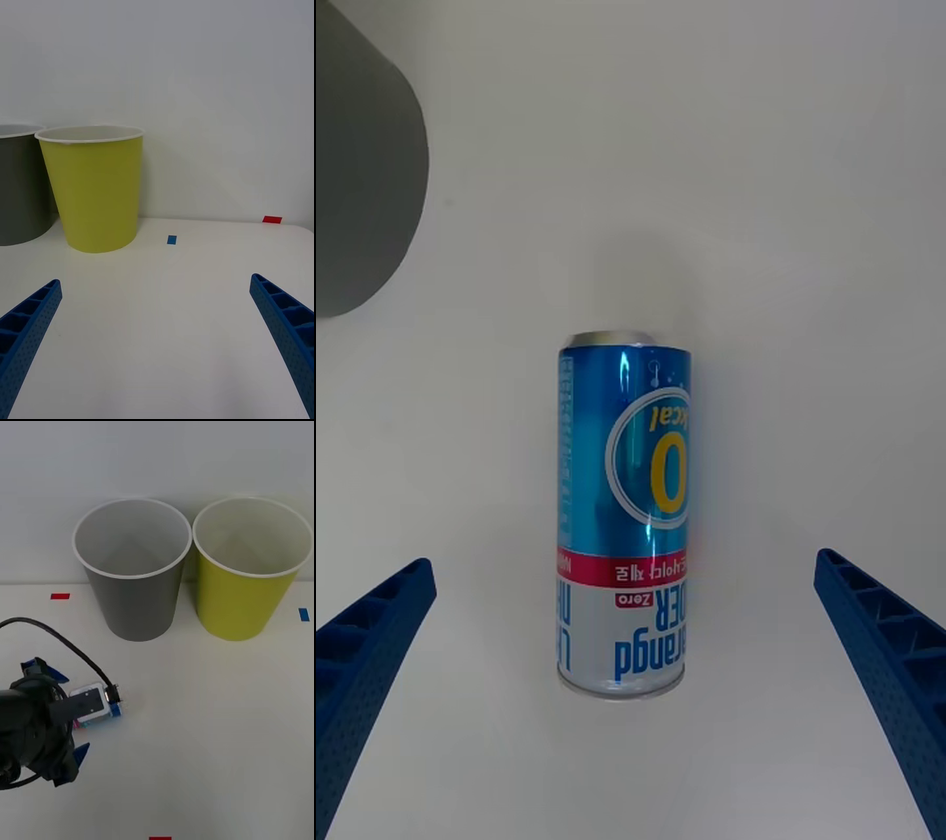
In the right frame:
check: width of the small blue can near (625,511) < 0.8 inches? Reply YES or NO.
NO.

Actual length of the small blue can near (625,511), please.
5.1 inches.

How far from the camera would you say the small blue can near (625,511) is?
7.2 inches.

